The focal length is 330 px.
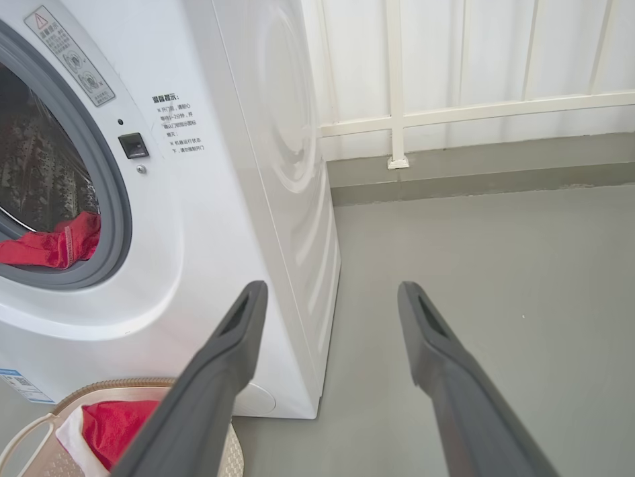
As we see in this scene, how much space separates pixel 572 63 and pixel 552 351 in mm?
949

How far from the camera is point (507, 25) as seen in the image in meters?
1.02

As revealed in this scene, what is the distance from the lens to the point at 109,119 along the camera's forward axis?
30.6 cm

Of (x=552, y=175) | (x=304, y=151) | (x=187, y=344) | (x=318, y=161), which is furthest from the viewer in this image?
(x=552, y=175)

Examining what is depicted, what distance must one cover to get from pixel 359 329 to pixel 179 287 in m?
0.42

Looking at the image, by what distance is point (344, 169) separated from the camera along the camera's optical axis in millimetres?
1284

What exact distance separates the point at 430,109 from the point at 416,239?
518 millimetres

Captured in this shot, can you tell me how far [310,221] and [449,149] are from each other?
95.3cm

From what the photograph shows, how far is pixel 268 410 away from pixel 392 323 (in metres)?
0.31

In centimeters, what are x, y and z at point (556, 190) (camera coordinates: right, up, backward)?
(75.4, 15.4, -104.2)

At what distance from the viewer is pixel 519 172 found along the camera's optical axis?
1.04 meters

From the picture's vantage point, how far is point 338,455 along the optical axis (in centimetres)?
48.1

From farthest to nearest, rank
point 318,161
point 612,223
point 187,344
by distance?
point 612,223
point 318,161
point 187,344

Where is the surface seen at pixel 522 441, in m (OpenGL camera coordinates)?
(0.038, -0.038, -0.057)

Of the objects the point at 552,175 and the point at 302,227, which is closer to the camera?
the point at 302,227

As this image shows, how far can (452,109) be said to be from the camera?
1139 millimetres

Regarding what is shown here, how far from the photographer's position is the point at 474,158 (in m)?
1.18

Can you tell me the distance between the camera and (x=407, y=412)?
0.52m

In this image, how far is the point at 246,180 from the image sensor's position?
318mm

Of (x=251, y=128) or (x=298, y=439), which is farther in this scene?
(x=298, y=439)

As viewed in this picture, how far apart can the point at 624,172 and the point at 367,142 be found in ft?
2.68

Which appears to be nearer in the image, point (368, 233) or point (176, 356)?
point (176, 356)

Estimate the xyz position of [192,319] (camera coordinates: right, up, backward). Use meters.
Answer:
(-0.158, -0.102, -0.409)
